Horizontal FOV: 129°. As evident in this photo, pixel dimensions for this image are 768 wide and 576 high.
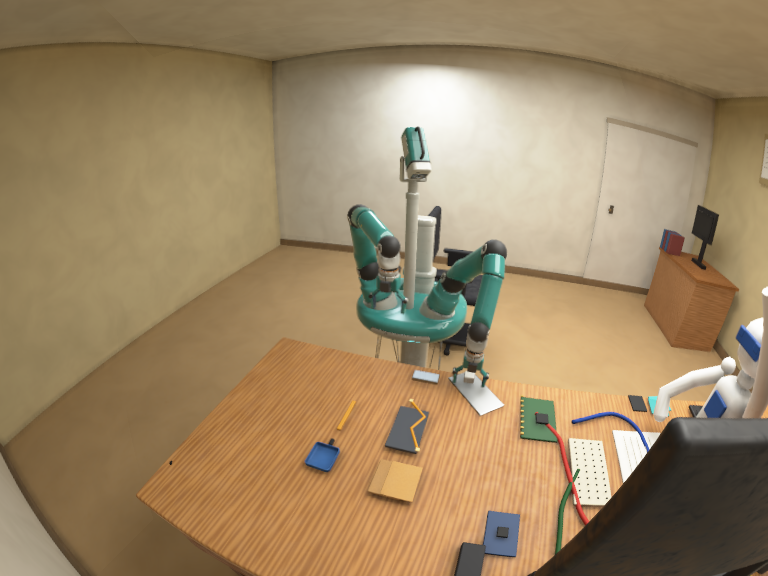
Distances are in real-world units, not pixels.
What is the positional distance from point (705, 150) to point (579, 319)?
277.2 centimetres

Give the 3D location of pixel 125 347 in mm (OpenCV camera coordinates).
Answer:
(-2393, 551, 2496)

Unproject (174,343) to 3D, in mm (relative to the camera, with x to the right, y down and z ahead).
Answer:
(-1867, 495, 2621)

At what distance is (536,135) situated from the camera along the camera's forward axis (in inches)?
129.54

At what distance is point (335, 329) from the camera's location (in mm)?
2922

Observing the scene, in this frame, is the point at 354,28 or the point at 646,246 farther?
the point at 646,246

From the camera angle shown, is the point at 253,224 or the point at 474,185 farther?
the point at 253,224

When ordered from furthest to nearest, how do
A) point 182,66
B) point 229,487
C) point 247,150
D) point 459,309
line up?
point 247,150
point 182,66
point 459,309
point 229,487

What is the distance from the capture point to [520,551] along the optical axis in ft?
2.052

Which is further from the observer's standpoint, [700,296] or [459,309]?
[700,296]

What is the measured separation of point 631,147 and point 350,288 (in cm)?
361.4

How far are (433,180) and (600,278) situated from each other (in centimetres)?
242.9

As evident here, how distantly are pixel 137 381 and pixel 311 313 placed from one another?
5.573 feet

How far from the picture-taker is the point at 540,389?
3.850ft

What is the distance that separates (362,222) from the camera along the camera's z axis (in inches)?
45.99

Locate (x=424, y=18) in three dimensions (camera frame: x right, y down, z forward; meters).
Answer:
(0.352, -2.342, 2.307)

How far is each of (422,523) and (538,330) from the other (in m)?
2.547

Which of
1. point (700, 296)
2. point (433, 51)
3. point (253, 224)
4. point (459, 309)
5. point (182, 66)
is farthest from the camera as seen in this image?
point (253, 224)

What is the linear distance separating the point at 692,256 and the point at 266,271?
5.137 meters

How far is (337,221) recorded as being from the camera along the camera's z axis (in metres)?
4.511

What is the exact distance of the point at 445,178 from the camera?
151.16 inches

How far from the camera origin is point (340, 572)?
60.0 cm

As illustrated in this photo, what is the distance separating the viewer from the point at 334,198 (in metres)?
4.380
